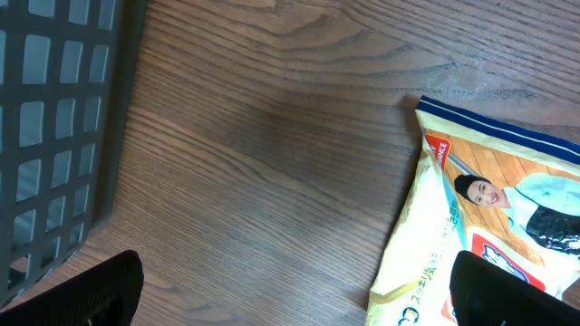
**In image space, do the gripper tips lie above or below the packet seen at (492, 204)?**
below

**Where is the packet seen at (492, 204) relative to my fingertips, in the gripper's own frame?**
right 13.3 cm, down 3.7 cm, forward 9.1 cm

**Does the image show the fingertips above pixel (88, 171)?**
no

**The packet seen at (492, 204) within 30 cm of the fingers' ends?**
yes

